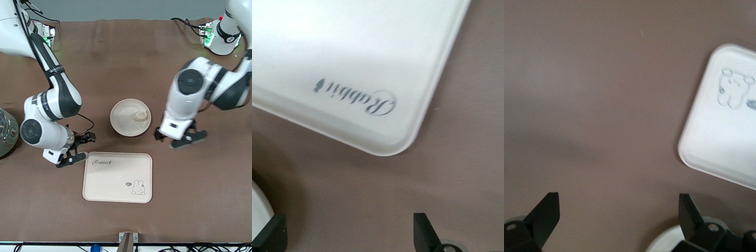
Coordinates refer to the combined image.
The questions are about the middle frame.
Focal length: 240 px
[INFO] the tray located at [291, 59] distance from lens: 25.6 cm
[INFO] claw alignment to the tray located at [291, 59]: 6.9 cm left, 12.9 cm up
